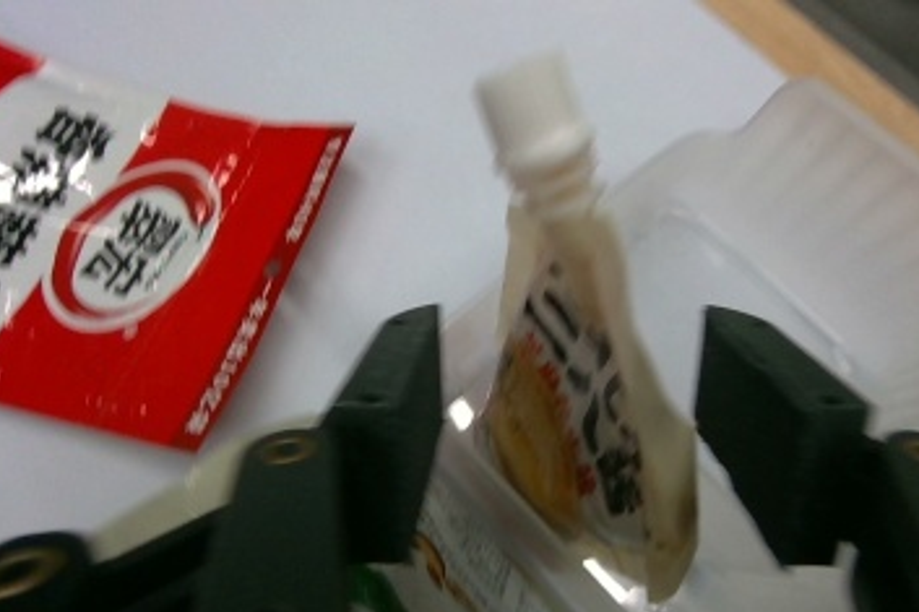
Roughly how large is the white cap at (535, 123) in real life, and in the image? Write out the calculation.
Actual size ~ 1.7 cm
Opposite edges: (513, 65), (552, 164)
Apparent size = sqrt((552 - 513)**2 + (164 - 65)**2) = 106 px
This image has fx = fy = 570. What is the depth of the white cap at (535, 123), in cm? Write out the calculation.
Depth = focal length * actual size / apparent size = 570 * 1.7 / 106 = 9.1 cm
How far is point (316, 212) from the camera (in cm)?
24.3
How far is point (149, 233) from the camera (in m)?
0.25
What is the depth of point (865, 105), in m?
0.38
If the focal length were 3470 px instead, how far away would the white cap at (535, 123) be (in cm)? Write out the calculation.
Depth = focal length * actual size / apparent size = 3470 * 1.7 / 106 = 55.7 cm
